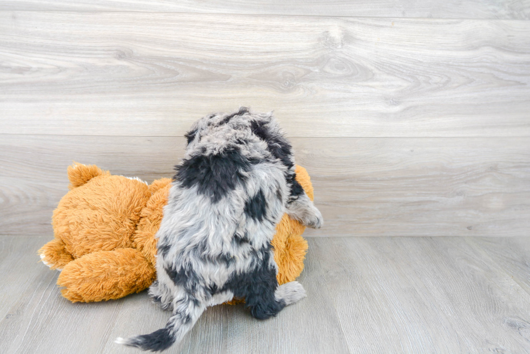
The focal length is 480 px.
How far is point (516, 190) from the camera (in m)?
0.93
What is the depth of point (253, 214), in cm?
64.6
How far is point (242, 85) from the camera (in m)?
0.84
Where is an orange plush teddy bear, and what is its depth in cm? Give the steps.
Position in the image: (127, 235)
Edge pixels: (38, 252), (300, 235)
Size in pixels = sqrt((300 - 38)^2 + (252 - 235)^2) = 263 px
Physical size: about 41.0 cm
Distance = focal length * physical size / size in pixels = 480 * 41.0 / 263 = 74.8 cm
